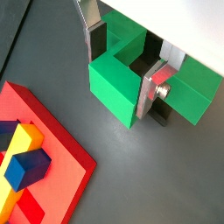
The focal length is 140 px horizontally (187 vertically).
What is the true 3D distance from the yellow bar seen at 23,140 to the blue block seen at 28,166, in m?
0.045 m
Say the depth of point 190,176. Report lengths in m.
0.235 m
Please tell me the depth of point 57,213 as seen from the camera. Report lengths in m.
0.243 m
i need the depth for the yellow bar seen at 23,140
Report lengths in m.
0.236 m
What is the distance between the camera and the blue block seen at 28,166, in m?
0.209 m
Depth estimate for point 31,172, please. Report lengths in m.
0.214 m
